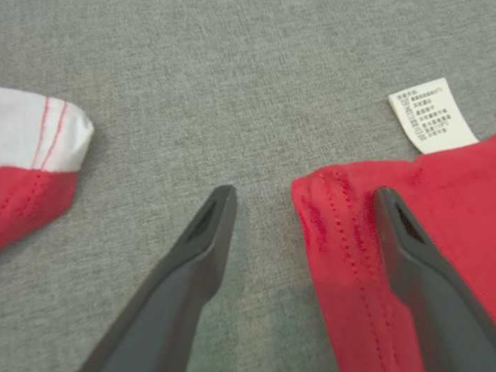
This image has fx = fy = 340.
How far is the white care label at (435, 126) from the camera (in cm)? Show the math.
Physical size ~ 2.9 cm
Opposite edges: (414, 86), (448, 149)
Size in pixels = sqrt((448 - 414)**2 + (149 - 86)**2) = 72 px
Depth = focal length * physical size / size in pixels = 340 * 2.9 / 72 = 13.7 cm
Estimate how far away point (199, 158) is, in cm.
12.7
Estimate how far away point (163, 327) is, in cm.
6.7
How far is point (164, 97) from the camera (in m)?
0.14
